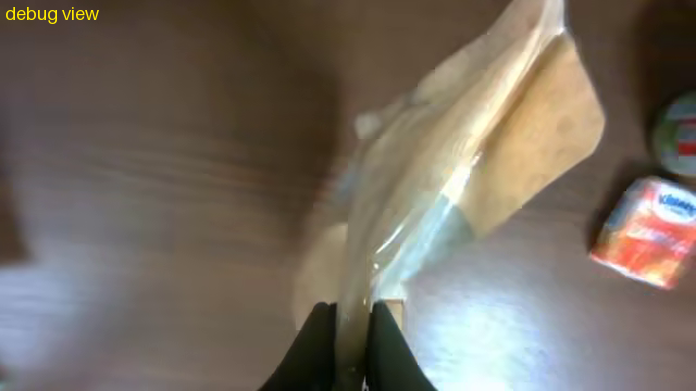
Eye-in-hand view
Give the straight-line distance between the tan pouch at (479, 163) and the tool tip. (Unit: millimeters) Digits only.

228

